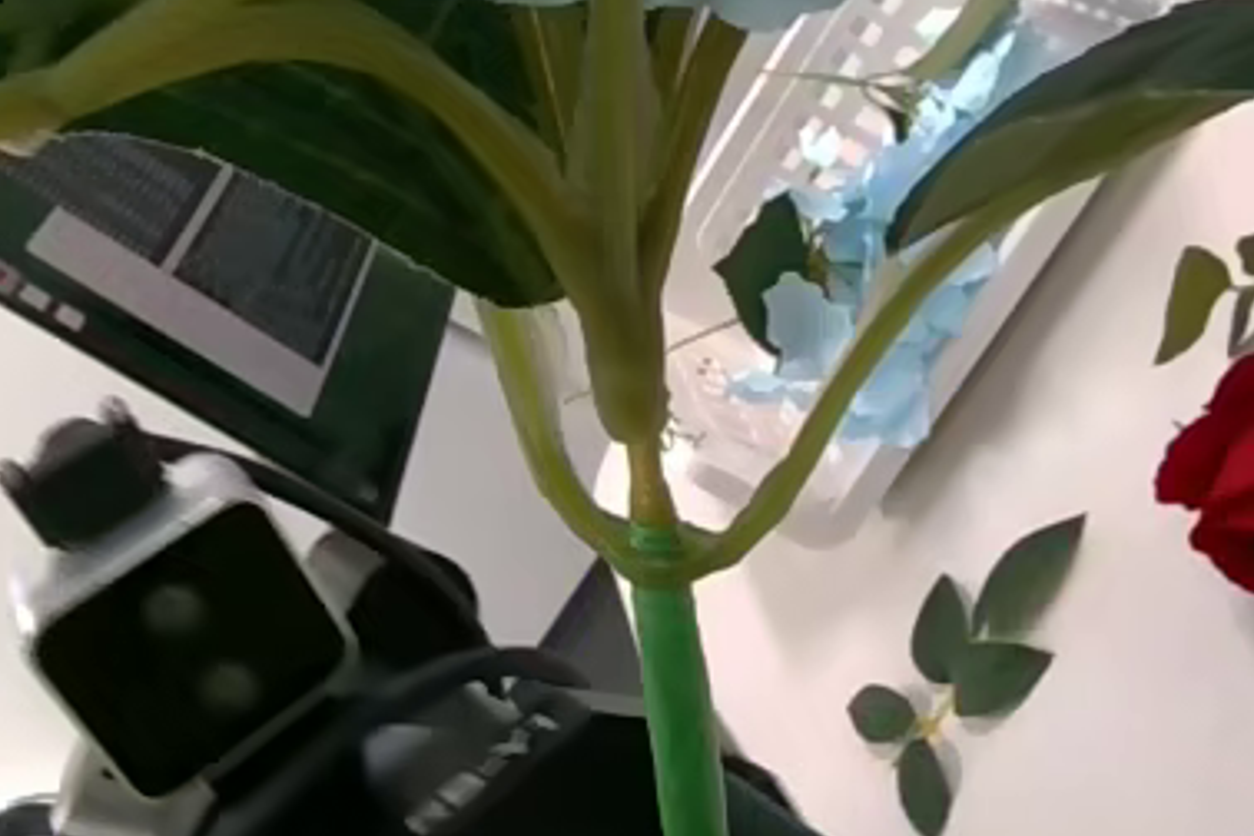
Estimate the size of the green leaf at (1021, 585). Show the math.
Physical size ≈ 6.3 cm
Opposite edges: (991, 635), (1063, 519)
Size in pixels = √((1063 − 991)² + (635 − 519)²) = 137 px
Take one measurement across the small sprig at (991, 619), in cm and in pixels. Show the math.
Physical size ≈ 13.9 cm
Opposite edges: (897, 766), (1055, 521)
Size in pixels = √((1055 − 897)² + (766 − 521)²) = 292 px
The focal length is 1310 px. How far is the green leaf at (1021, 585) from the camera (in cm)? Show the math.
Distance = focal length × physical size / size in pixels = 1310 × 6.3 / 137 = 60.2 cm
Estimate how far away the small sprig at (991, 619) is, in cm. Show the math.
Distance = focal length × physical size / size in pixels = 1310 × 13.9 / 292 = 62.4 cm
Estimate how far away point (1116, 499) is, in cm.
58.1
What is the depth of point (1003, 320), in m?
0.69
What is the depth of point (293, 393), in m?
1.49
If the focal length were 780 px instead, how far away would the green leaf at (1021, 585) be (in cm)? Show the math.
Distance = focal length × physical size / size in pixels = 780 × 6.3 / 137 = 35.9 cm
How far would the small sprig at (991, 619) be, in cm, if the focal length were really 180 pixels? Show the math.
Distance = focal length × physical size / size in pixels = 180 × 13.9 / 292 = 8.6 cm
